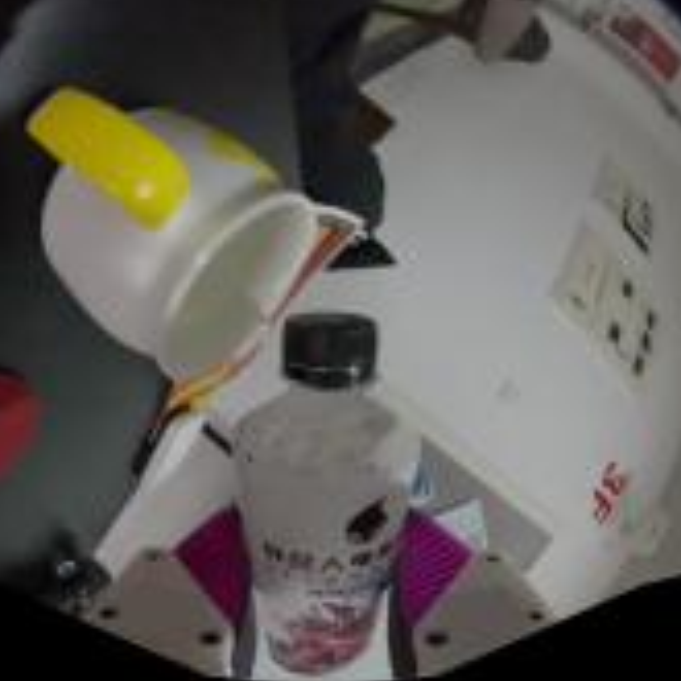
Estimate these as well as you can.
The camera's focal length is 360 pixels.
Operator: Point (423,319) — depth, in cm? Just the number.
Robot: 126.2
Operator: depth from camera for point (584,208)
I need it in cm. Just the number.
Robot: 141.1
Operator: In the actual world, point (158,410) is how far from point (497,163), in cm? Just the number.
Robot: 169.2
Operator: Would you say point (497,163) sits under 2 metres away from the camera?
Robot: Yes.
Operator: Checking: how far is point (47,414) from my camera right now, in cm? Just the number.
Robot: 16.8
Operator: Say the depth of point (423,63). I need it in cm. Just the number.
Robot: 156.2
